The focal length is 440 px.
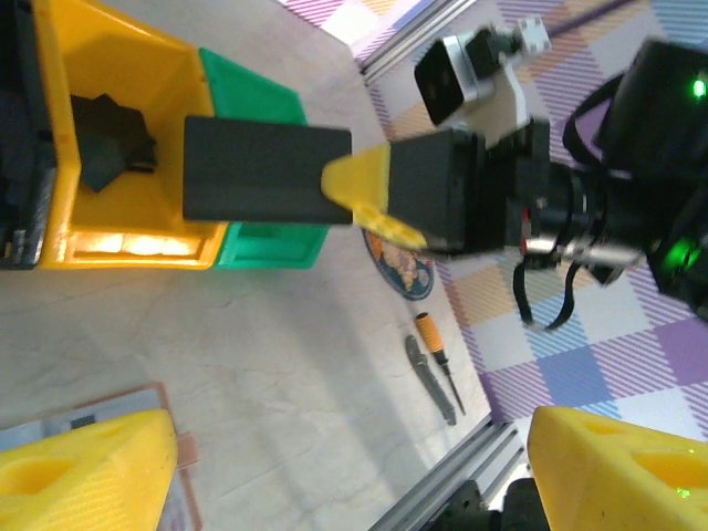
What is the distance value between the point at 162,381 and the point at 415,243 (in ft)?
0.69

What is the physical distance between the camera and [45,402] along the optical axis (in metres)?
0.26

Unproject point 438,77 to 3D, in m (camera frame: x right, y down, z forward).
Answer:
(0.054, -0.111, 0.255)

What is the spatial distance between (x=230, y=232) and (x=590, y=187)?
0.819 feet

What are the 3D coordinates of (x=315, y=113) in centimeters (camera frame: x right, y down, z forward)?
(-4.7, -22.5, 63.5)

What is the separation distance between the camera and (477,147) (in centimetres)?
22.7

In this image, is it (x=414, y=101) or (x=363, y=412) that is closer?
(x=363, y=412)

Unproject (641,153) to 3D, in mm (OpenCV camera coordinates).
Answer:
(152, -59, 223)

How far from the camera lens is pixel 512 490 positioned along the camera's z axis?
1.434ft

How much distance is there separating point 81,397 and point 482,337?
654mm

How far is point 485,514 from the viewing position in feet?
1.49

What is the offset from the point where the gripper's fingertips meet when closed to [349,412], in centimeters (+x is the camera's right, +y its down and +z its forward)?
(0.1, 11.4, 35.3)

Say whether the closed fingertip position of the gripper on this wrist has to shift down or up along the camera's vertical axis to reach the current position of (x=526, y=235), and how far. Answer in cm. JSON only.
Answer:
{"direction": "up", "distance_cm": 5.0}

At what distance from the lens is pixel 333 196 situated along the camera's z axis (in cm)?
22.2

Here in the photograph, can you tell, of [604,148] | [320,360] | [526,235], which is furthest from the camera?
[320,360]

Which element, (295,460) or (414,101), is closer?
(295,460)

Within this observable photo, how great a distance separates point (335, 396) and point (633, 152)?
0.33 metres

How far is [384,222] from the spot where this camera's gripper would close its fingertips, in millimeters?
145

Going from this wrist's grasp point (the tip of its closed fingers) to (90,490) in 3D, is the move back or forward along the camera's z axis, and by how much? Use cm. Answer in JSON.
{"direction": "back", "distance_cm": 2.9}

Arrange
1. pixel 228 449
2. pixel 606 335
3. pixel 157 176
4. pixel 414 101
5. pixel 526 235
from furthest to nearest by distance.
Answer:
pixel 414 101
pixel 606 335
pixel 157 176
pixel 228 449
pixel 526 235

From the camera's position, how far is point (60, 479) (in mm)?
63

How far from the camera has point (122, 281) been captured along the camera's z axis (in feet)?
1.04

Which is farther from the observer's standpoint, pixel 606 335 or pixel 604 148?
pixel 606 335

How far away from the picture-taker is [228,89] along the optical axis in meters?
0.39

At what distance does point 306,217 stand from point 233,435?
206mm

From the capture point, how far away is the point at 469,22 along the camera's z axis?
0.79 m

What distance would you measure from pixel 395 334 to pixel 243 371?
0.25 meters
